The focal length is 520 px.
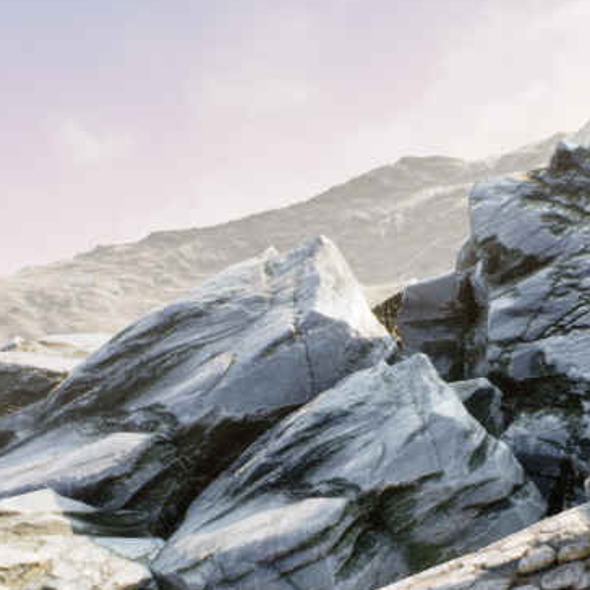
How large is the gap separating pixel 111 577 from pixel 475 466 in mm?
6939

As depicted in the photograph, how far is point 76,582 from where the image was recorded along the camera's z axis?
9127 mm

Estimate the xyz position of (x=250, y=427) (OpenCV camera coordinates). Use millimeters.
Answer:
(-1074, 3366, 12861)

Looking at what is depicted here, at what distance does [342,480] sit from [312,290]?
8.08 meters

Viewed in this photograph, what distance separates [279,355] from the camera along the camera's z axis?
13362 millimetres

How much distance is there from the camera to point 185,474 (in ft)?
41.7

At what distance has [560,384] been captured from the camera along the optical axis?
29.7ft

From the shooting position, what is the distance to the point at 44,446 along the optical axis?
16.3 metres

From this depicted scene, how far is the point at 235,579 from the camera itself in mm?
7502

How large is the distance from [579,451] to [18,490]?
1198 cm

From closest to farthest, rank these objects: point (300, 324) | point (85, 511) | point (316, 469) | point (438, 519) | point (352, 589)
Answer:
point (352, 589) < point (438, 519) < point (316, 469) < point (85, 511) < point (300, 324)

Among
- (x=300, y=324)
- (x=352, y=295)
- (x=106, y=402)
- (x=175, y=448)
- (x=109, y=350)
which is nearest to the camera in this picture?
(x=175, y=448)

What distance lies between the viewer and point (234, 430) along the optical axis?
1287 centimetres

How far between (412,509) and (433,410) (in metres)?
1.78

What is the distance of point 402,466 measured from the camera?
7.94 metres

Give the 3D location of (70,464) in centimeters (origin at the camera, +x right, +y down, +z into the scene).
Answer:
(-521, 407, 1249)

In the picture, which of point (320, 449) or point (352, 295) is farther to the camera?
point (352, 295)

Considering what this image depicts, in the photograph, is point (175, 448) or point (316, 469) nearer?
point (316, 469)

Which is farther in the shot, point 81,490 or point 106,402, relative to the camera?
point 106,402

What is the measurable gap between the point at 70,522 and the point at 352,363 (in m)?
7.29

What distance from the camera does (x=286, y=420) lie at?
12.1 meters

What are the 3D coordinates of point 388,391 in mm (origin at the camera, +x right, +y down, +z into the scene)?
(1969, 2054, 10514)

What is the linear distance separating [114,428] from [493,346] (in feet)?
37.1
